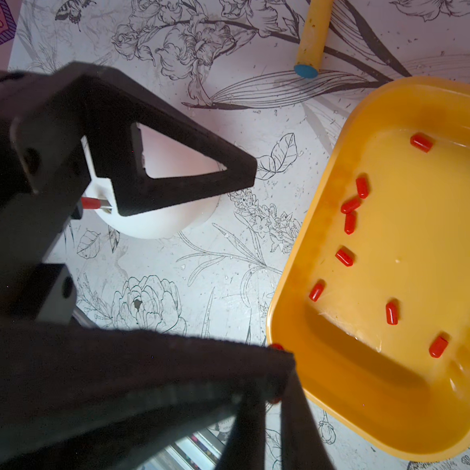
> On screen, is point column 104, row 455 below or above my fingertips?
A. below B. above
A
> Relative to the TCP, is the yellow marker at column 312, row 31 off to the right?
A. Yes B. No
A
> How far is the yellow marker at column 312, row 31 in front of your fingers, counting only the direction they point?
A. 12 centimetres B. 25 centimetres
B
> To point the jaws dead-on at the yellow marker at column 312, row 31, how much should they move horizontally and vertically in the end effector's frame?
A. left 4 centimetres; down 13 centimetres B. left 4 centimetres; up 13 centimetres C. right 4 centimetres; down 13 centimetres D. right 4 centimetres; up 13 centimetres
D
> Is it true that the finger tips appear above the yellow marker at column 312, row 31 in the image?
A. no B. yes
A
